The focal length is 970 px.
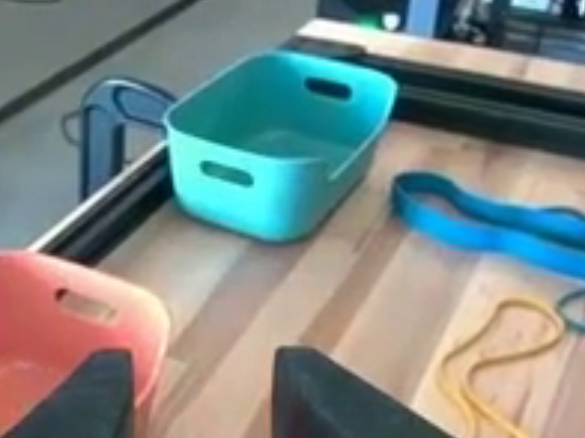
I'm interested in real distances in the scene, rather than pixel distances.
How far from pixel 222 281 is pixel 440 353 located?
4.68 inches

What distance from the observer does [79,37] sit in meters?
3.229

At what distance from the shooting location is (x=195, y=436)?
42.1 centimetres

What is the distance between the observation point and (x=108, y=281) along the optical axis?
41.3 centimetres

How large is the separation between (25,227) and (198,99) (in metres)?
1.663

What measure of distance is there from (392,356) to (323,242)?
104 millimetres

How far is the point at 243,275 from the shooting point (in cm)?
53.4

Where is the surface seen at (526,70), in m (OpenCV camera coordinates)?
(0.181, -0.119, 0.813)

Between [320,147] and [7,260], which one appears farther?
[320,147]

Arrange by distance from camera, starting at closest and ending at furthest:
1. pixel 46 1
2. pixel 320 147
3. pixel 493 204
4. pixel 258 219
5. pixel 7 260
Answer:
pixel 7 260 < pixel 258 219 < pixel 493 204 < pixel 320 147 < pixel 46 1

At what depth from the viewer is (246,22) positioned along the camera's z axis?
11.281 feet

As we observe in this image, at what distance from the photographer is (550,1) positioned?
9.426 feet

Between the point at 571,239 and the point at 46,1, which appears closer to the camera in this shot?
the point at 571,239

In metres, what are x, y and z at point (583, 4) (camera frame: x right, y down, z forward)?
(0.763, -0.577, 2.764)

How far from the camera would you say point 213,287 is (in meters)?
0.522

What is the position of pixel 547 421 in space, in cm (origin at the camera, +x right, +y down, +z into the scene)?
(11.1, 9.1, 45.5)

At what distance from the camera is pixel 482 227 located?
577mm

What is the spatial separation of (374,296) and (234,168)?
0.103 metres

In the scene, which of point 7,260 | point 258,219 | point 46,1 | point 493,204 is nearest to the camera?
point 7,260

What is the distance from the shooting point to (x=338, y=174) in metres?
0.566

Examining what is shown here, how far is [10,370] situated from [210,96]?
24.9 centimetres

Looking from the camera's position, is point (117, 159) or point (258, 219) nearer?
point (258, 219)

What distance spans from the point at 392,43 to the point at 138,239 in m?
0.375
